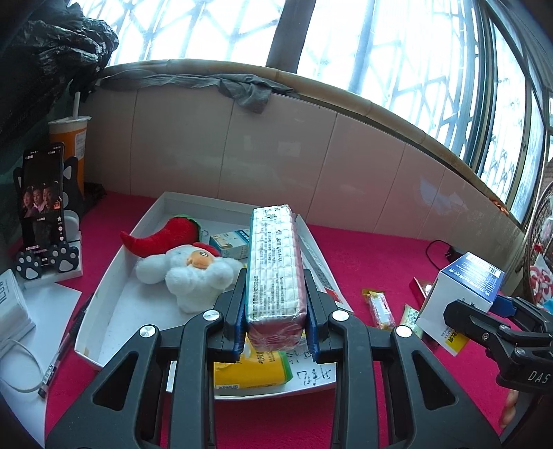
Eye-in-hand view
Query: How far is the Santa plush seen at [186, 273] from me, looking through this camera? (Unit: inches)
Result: 6.8 inches.
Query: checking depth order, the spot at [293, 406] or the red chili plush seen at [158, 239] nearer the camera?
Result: The spot at [293, 406].
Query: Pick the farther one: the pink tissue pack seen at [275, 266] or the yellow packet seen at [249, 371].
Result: The yellow packet.
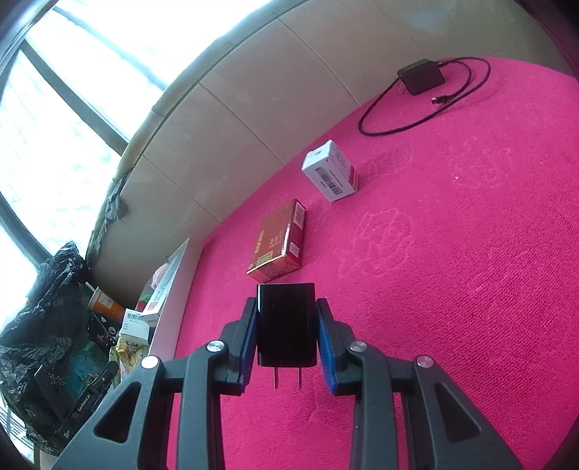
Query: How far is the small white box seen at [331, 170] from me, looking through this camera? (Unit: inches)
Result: 8.0 inches.
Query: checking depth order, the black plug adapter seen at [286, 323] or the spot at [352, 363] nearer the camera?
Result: The spot at [352, 363].
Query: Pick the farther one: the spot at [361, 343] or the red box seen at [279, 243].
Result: The red box seen at [279, 243].
